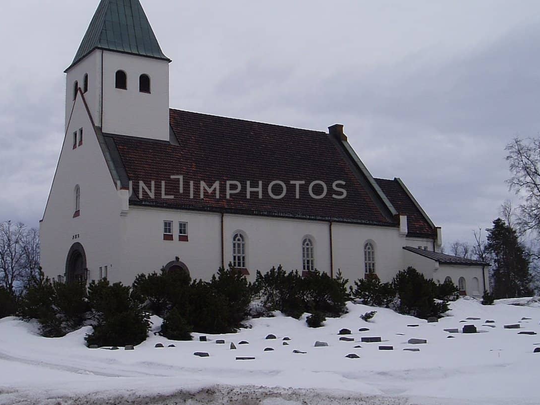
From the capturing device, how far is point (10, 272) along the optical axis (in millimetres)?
73615

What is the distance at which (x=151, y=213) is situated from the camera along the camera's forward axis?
3202 cm

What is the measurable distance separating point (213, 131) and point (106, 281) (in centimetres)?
1638

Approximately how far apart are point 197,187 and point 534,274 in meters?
42.1

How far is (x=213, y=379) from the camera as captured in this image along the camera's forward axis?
11405mm

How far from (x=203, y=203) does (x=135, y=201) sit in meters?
3.71

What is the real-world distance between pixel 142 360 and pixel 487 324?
1203 centimetres

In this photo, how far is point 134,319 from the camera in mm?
20519

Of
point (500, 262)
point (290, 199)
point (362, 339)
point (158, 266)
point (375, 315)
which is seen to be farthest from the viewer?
point (500, 262)

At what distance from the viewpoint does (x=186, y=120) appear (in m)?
38.3

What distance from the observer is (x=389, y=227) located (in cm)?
4062

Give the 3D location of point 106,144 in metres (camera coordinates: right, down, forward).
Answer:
(-7.57, -2.70, 33.33)

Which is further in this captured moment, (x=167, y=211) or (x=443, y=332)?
(x=167, y=211)

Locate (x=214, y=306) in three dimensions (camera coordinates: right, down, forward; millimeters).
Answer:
(-1784, 3311, 23153)

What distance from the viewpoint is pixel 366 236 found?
39.8 meters

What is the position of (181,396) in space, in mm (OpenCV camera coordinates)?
(-1084, 2375, 8913)

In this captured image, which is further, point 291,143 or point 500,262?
point 500,262

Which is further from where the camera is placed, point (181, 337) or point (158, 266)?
point (158, 266)

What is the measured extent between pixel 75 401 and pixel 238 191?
27.3 meters

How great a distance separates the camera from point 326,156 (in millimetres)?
42543

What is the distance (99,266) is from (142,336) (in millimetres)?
12515

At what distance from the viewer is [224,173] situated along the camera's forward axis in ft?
119

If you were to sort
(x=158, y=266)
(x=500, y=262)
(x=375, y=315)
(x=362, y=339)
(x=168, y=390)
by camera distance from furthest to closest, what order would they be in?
(x=500, y=262) → (x=158, y=266) → (x=375, y=315) → (x=362, y=339) → (x=168, y=390)
